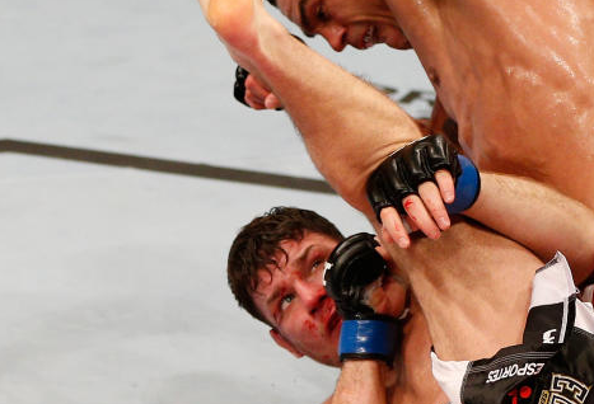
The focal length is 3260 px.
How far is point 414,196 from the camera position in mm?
4151

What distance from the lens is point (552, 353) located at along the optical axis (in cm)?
434

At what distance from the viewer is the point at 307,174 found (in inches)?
324

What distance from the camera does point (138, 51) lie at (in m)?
10.3

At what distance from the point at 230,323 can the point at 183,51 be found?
12.4 ft

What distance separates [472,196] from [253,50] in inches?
16.6

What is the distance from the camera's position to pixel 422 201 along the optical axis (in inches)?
163

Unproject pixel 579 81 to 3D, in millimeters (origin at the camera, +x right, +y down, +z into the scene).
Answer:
(425, -181, 4909)

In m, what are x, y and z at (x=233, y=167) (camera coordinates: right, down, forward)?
(-0.16, -0.09, 8.33)

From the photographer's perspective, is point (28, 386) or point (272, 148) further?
point (272, 148)

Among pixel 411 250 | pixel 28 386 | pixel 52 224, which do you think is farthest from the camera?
pixel 52 224

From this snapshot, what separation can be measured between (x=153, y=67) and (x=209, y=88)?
43 centimetres

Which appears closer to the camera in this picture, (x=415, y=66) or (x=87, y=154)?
(x=87, y=154)

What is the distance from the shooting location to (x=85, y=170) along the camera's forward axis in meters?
8.26

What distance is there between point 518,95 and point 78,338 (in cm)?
176

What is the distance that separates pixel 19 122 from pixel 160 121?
0.39 meters

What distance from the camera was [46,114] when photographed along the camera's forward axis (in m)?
9.12

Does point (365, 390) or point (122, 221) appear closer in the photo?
point (365, 390)

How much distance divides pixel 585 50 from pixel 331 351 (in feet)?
2.38

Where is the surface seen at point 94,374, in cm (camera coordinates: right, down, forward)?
(-38, 33, 618)

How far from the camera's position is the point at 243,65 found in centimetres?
419

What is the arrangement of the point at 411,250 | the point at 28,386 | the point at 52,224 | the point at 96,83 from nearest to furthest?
the point at 411,250, the point at 28,386, the point at 52,224, the point at 96,83

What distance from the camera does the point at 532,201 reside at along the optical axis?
4.57m
